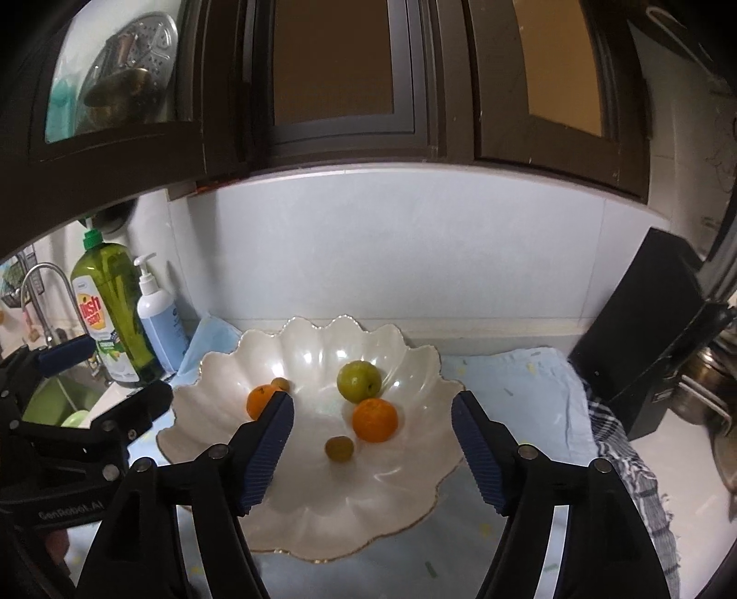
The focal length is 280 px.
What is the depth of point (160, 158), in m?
0.196
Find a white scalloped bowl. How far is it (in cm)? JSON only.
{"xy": [321, 510], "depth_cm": 19.6}
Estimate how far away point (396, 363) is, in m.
0.318
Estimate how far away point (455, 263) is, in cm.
32.9
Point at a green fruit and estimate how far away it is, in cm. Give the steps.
Position in the image: (359, 379)
Edges: (338, 388), (380, 374)
Size in the image = sqrt((380 - 338)^2 + (388 - 374)^2) = 44 px
Actual size: about 4.9 cm
Distance = focal length * actual size / size in the image = 280 * 4.9 / 44 = 31.2 cm
